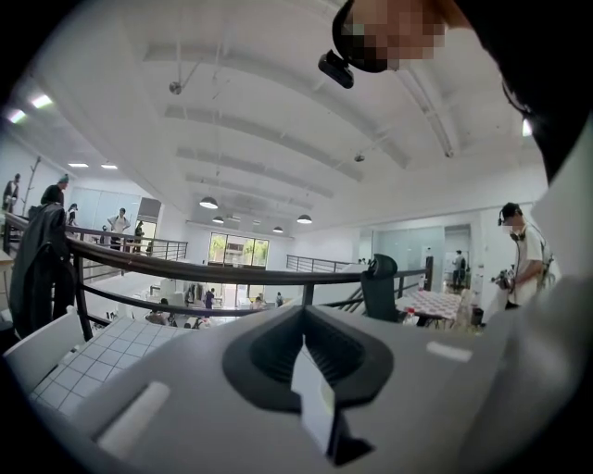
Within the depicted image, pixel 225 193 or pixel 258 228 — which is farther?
pixel 258 228

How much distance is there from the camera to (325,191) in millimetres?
4850

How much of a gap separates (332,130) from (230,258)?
5.661 m

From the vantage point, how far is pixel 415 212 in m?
2.662

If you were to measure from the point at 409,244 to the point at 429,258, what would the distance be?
2221 millimetres

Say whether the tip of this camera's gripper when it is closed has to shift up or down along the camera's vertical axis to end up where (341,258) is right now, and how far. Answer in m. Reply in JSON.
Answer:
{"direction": "down", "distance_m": 0.689}

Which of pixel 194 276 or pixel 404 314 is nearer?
pixel 194 276

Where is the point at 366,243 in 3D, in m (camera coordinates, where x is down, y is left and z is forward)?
(0.233, -2.538, 5.010)

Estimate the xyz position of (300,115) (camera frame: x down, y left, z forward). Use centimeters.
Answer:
(-237.8, -2.2, 219.6)

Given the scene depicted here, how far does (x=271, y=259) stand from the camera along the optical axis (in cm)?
593.7

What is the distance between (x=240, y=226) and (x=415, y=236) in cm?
685.8

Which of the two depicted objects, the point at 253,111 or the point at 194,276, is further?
the point at 253,111

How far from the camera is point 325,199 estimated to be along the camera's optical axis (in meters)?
5.297

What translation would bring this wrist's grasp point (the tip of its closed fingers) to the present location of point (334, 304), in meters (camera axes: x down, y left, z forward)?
(0.445, -0.257, 0.865)

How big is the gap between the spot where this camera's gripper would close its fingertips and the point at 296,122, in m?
3.321

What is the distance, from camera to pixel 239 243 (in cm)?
575.0

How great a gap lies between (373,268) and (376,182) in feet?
12.452

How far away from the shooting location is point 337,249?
4.971 m

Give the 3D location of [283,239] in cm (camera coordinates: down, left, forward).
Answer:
(6.8, 74.7, 631.4)

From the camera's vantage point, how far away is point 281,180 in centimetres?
420.7

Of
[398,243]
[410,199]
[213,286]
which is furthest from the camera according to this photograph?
[213,286]

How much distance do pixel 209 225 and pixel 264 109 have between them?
491.3 cm

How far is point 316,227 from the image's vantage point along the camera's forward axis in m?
5.524

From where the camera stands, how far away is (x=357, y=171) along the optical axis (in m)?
3.688

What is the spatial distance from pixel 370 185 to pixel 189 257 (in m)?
7.203

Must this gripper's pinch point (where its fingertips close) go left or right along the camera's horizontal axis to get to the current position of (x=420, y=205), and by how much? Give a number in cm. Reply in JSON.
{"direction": "right", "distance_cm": 276.9}

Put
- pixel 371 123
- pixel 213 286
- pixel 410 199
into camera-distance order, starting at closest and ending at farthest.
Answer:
pixel 371 123 < pixel 410 199 < pixel 213 286
